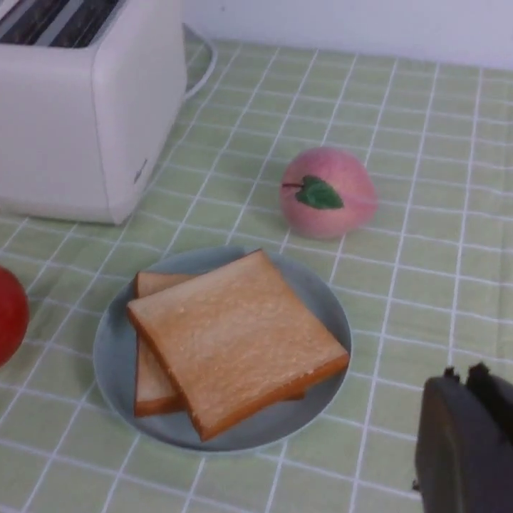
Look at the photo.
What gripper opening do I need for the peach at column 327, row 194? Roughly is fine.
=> The estimated width of the peach at column 327, row 194 is 8 cm.
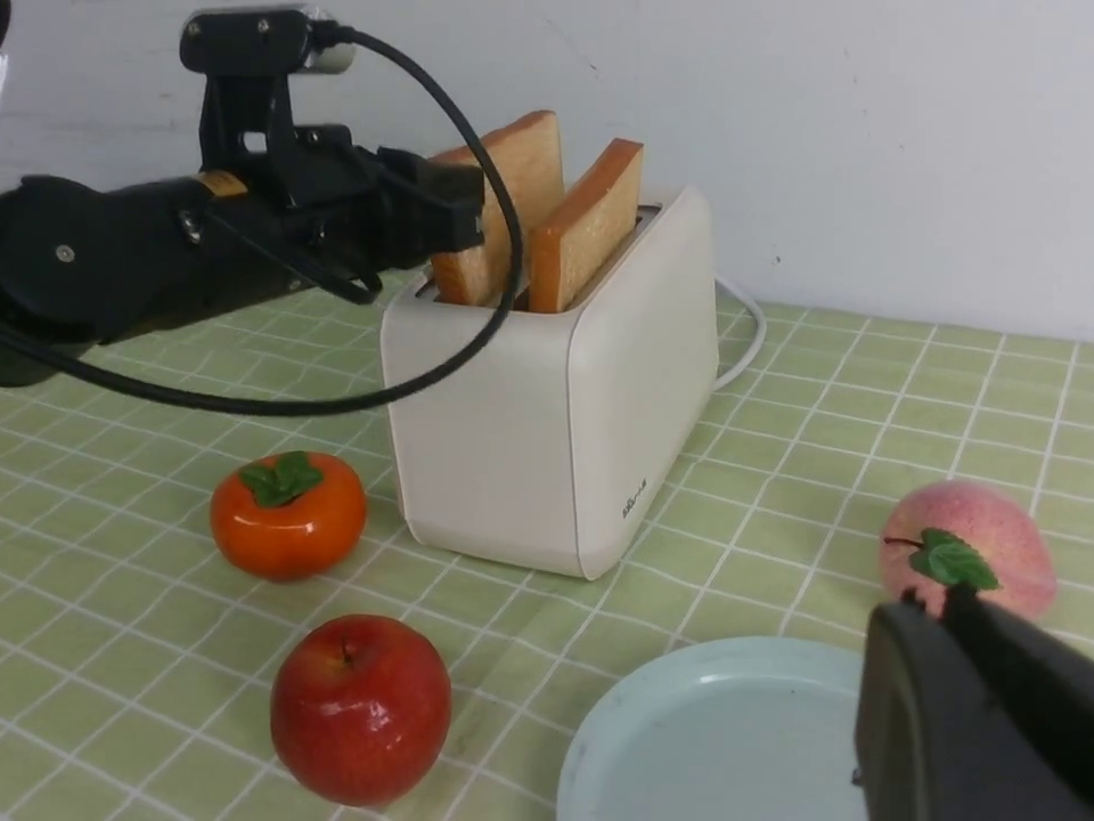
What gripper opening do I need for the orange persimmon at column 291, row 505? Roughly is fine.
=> The estimated width of the orange persimmon at column 291, row 505 is 9 cm.
